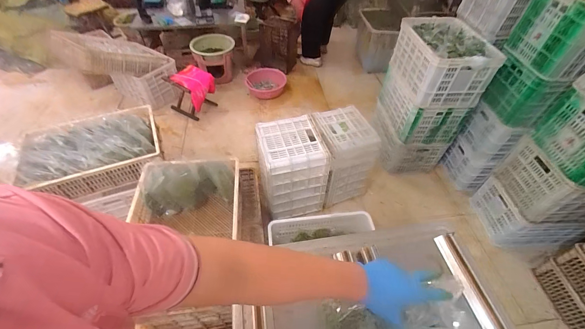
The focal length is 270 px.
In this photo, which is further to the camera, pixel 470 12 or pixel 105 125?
pixel 470 12

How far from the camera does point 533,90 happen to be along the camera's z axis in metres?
1.404

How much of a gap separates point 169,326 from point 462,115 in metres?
1.902

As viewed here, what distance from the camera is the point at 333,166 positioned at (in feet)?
5.030

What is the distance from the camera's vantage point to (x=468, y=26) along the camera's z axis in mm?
1589

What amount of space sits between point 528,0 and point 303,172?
1533mm

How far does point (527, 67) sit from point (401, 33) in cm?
67.9

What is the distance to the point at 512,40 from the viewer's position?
5.160 ft

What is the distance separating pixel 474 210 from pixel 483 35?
1071 mm

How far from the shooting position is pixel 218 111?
2716mm

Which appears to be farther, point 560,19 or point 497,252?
point 497,252

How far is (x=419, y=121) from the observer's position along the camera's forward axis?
1651 millimetres

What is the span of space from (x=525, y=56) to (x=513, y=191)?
0.748 m

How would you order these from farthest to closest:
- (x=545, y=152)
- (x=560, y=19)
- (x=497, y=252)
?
(x=497, y=252)
(x=545, y=152)
(x=560, y=19)

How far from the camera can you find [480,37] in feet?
5.088

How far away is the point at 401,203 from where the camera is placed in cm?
202.5

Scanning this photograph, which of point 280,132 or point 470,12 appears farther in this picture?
point 470,12

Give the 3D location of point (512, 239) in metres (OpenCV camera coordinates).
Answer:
(1.335, 0.457, 1.632)

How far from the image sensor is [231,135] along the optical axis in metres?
2.323

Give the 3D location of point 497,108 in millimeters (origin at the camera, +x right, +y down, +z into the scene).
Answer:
(1216, -332, 1593)

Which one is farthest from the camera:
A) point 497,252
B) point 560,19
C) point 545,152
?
point 497,252

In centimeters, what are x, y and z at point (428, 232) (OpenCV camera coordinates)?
(41.1, 20.4, 81.0)

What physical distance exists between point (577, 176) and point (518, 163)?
0.811 ft
